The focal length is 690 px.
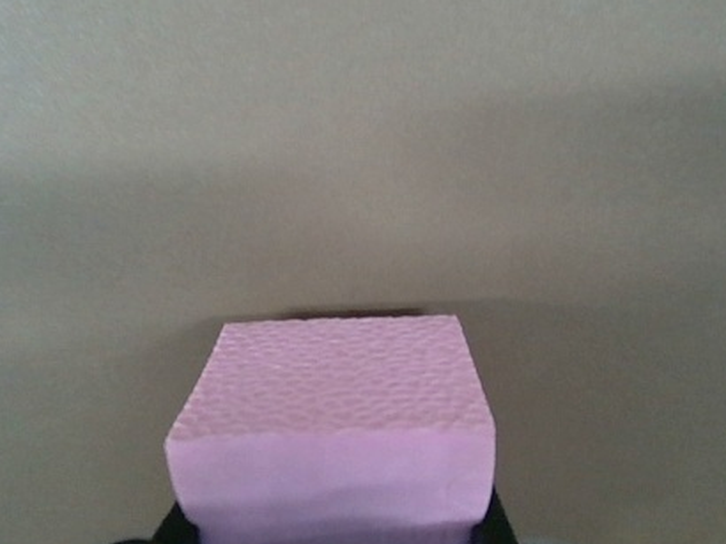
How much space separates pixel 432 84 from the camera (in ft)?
0.571

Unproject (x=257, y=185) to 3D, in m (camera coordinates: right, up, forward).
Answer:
(-0.028, 0.023, 0.182)

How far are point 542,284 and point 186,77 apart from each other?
4.31 inches

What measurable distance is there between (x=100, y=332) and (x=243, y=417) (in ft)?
0.276

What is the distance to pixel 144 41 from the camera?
0.171 metres

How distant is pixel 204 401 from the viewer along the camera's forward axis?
0.134 meters

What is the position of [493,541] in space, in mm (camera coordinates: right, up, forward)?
(24, -49, 126)

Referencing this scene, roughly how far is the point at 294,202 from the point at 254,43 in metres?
0.041

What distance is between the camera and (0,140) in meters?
0.178

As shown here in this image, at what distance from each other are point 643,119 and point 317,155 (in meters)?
0.086

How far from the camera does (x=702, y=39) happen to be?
6.74 inches

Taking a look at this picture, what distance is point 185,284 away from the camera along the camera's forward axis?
19.0 cm

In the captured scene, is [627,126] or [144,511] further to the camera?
[144,511]

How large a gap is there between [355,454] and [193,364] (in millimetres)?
88

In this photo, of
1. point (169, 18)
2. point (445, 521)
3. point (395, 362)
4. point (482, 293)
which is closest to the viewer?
point (445, 521)

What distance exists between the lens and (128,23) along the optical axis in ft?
0.557

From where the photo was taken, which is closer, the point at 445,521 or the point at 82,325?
the point at 445,521

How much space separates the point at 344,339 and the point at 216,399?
0.123 feet

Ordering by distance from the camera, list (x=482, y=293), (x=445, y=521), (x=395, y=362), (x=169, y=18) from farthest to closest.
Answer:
(x=482, y=293), (x=169, y=18), (x=395, y=362), (x=445, y=521)

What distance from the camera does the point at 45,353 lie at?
19.5 centimetres

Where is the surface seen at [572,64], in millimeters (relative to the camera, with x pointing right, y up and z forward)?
(54, 53, 173)

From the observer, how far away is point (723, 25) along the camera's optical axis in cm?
17.0

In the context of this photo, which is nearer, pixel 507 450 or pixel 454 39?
pixel 454 39
